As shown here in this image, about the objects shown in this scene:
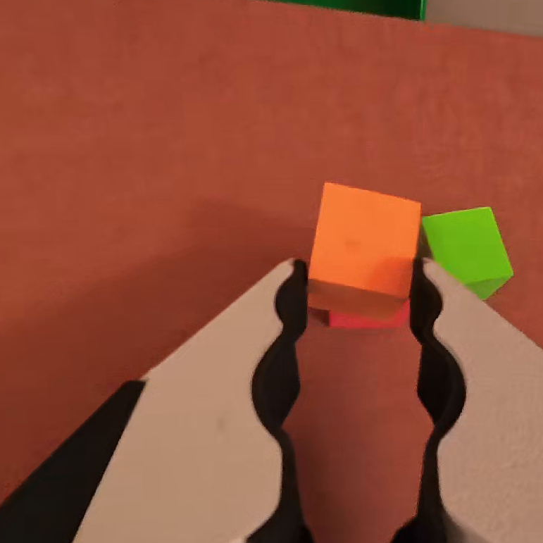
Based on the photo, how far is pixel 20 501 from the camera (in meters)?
0.078

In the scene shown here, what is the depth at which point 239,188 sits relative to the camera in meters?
0.211

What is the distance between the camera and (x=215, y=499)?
0.074 m

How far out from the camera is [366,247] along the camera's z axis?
13.7 centimetres

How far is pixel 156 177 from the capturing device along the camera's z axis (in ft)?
0.691

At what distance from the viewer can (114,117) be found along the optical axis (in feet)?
0.721

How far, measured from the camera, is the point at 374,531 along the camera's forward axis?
0.163 metres
